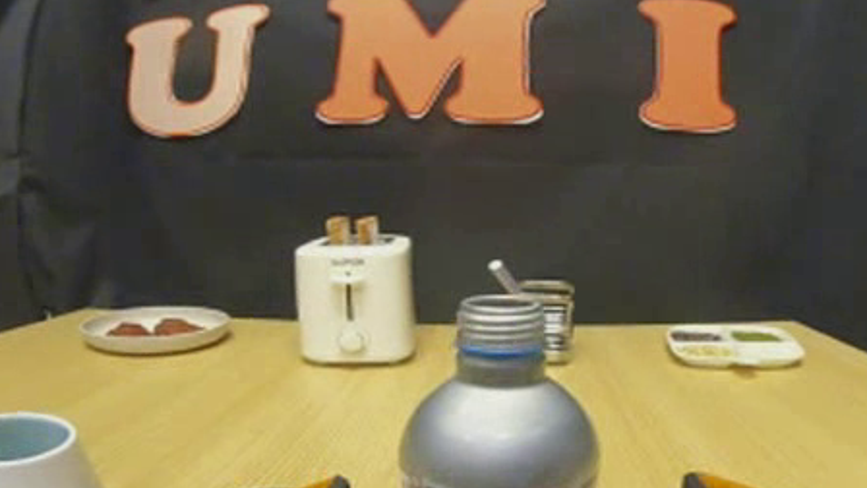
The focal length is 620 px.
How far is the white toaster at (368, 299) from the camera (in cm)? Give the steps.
Real size ≈ 14.5 cm
Edge pixels: (296, 304), (412, 297)
Size in the image = √((412 - 296)² + (304 - 297)²) = 116 px
Distance = focal length · real size / size in the image = 620 · 14.5 / 116 = 77.5 cm
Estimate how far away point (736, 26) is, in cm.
88.7
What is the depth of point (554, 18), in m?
0.910
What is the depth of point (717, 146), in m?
0.912
